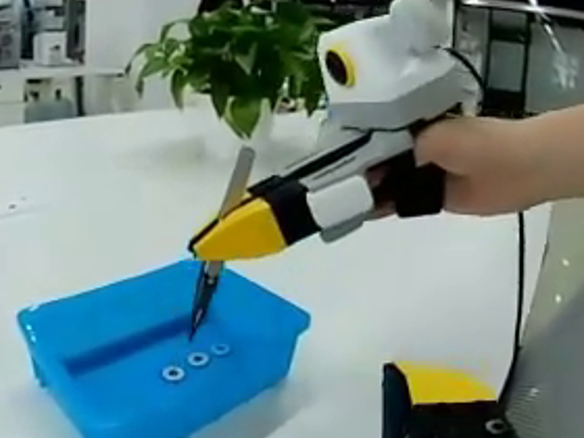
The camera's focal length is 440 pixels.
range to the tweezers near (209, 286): 25 centimeters.
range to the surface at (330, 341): 37 centimeters.
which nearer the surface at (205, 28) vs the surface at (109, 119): The surface at (205, 28).
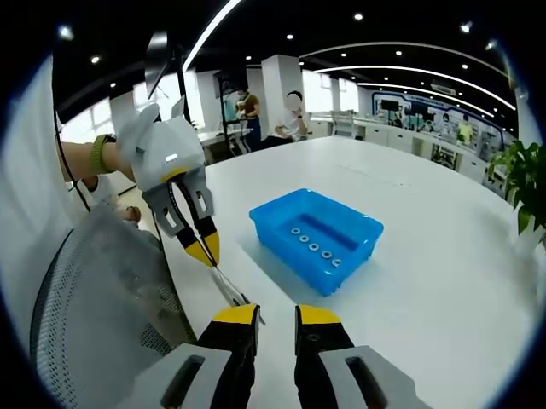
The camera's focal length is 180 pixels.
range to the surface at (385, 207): 34 centimeters.
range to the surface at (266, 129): 403 centimeters.
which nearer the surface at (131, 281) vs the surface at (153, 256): The surface at (131, 281).
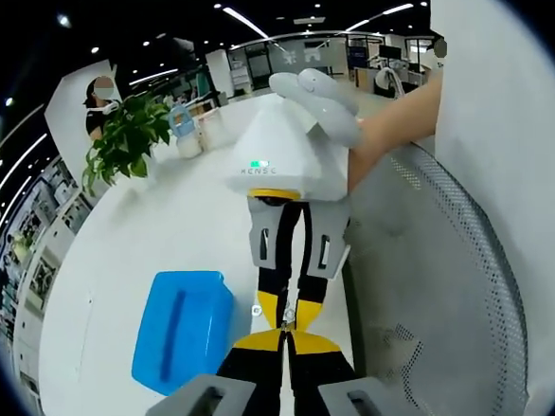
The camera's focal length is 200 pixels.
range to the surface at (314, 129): 9 centimeters.
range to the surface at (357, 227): 29 centimeters.
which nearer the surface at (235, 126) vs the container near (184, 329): The container near (184, 329).
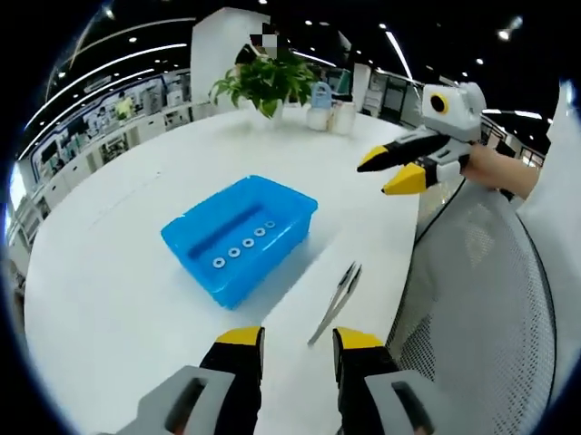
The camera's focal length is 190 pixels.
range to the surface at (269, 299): 20 centimeters.
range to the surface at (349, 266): 24 centimeters.
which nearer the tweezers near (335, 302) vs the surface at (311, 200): The tweezers near (335, 302).
